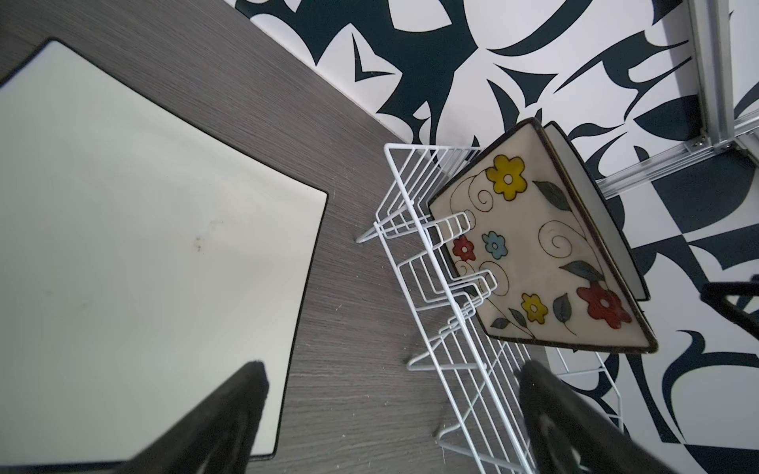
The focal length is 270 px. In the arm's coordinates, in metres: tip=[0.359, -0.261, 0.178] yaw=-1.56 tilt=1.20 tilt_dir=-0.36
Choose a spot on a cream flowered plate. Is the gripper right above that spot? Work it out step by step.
Cream flowered plate: at (562, 300)
Spot straight below the gripper: (234, 399)
Error right in the picture ≈ 0.243 m
Error up in the picture ≈ 0.081 m
Picture right, in the arm's axes = (cos(yaw), sin(yaw)) = (cos(-1.56), sin(-1.56)) = (0.011, -1.000)
Picture up, in the arm's axes = (-sin(yaw), cos(yaw)) = (1.000, 0.011)
Move = error right × picture right + error up × picture up = 0.243 × (0.011, -1.000) + 0.081 × (1.000, 0.011) = (0.084, -0.242) m
Goal = tip + move = (0.359, -0.261) + (0.084, -0.242) = (0.443, -0.503) m
Length of the move = √(0.084² + (-0.242)²) = 0.256 m
Lined up (within 0.02 m)? 0.256 ≥ 0.02, so no
